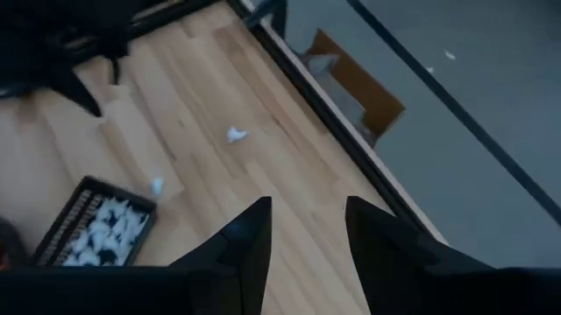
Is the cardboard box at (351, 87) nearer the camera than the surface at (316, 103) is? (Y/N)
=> N
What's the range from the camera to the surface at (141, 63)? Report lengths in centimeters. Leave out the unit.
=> 51.6
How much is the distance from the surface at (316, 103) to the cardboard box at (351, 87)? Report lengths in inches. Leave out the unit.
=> 10.8
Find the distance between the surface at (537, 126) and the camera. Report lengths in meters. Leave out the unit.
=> 1.557
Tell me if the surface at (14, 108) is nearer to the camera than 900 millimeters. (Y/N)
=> Y
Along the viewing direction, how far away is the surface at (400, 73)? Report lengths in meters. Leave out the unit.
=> 1.579
